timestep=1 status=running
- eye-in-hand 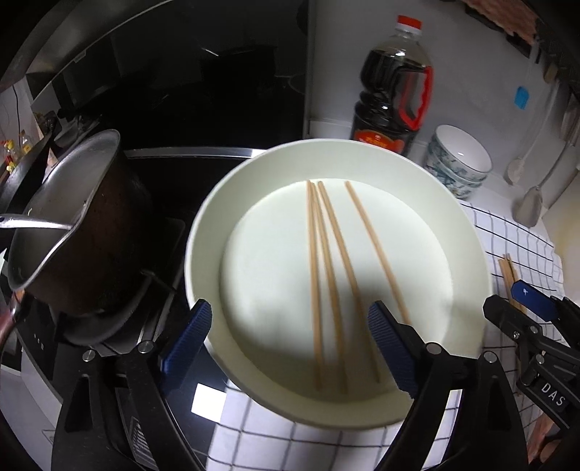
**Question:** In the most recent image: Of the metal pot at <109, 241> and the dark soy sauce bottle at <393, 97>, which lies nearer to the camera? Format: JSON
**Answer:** {"answer": "metal pot"}

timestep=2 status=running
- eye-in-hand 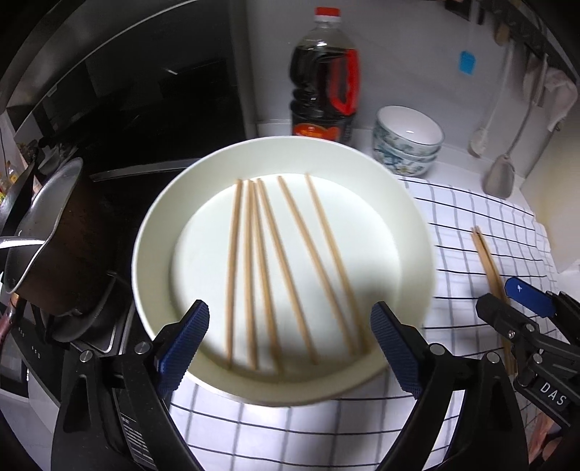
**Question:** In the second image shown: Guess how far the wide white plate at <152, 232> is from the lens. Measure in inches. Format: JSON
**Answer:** {"answer_in": 8.1}

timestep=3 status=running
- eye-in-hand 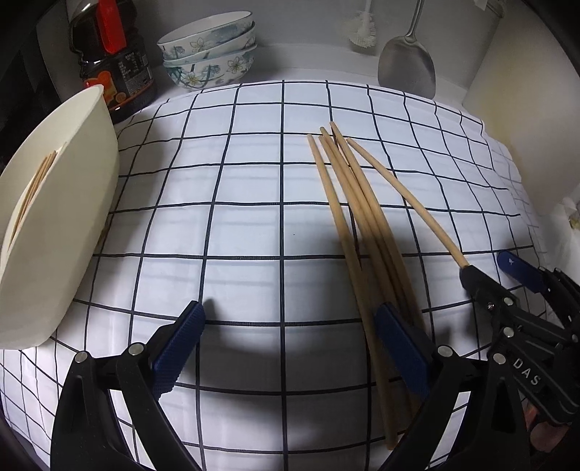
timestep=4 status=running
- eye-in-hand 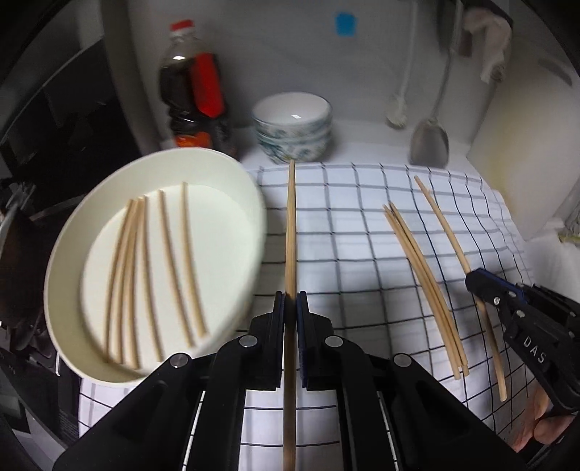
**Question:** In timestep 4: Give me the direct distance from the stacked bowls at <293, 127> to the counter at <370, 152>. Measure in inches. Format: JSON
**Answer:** {"answer_in": 7.7}

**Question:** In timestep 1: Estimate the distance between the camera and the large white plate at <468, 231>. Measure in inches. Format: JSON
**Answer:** {"answer_in": 7.5}

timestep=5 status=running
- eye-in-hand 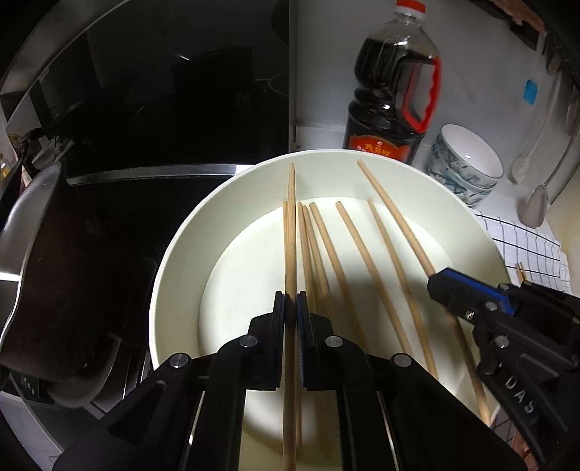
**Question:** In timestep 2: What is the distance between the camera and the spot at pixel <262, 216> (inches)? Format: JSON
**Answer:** {"answer_in": 10.4}

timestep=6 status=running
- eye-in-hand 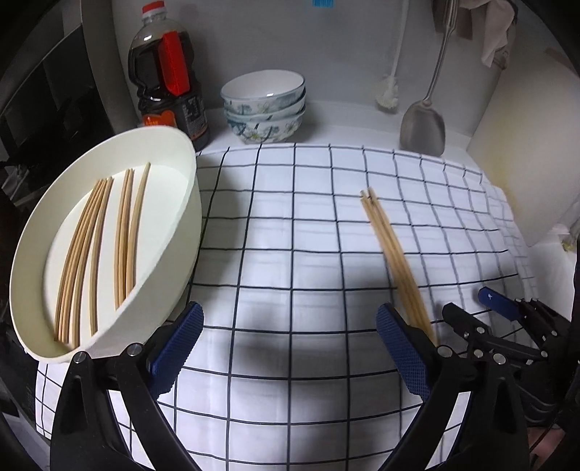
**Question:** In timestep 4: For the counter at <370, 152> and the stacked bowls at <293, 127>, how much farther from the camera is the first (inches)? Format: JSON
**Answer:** {"answer_in": 4.8}

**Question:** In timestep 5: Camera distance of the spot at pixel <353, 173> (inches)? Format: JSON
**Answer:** {"answer_in": 8.5}

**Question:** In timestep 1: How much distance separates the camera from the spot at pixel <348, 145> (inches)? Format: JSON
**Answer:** {"answer_in": 9.8}

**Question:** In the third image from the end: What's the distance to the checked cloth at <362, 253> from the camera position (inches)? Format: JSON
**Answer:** {"answer_in": 10.0}

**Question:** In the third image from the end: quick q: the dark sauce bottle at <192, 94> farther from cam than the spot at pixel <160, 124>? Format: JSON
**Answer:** {"answer": false}

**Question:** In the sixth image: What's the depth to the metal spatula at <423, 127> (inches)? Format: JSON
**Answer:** {"answer_in": 10.6}

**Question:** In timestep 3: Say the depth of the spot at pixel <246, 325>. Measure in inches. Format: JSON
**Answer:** {"answer_in": 4.5}

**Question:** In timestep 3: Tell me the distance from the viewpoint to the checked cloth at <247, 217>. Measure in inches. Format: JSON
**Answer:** {"answer_in": 5.6}

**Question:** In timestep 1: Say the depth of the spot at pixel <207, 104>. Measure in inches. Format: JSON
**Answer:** {"answer_in": 11.2}

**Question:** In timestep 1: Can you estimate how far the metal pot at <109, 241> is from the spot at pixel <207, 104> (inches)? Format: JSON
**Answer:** {"answer_in": 10.4}

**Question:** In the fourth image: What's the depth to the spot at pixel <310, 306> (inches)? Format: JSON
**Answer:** {"answer_in": 8.6}

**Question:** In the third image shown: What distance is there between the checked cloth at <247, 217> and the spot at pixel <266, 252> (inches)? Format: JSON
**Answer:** {"answer_in": 1.1}

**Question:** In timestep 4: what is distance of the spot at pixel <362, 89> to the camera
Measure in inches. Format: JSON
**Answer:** {"answer_in": 12.6}

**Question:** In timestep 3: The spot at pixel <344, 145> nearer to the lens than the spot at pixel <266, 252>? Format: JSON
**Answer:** {"answer": false}

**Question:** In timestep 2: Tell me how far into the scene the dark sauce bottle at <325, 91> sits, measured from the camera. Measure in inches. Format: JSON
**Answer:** {"answer_in": 9.5}

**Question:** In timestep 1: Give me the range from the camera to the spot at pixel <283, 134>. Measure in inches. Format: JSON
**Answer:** {"answer_in": 12.4}

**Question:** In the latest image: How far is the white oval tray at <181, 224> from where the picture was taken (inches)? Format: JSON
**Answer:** {"answer_in": 5.3}

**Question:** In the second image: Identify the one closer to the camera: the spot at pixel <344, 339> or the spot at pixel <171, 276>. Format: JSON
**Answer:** {"answer": "spot at pixel <344, 339>"}

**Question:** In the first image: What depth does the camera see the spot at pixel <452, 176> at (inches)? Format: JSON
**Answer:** {"answer_in": 10.3}

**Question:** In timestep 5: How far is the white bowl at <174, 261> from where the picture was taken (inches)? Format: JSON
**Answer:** {"answer_in": 5.5}

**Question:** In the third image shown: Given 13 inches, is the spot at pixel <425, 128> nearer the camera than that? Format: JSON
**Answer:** {"answer": true}

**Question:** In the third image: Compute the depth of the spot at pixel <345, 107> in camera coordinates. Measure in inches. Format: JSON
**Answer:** {"answer_in": 7.5}

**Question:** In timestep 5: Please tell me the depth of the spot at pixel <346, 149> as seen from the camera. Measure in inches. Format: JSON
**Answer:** {"answer_in": 10.3}

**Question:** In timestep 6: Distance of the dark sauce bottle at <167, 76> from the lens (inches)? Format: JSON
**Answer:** {"answer_in": 7.7}

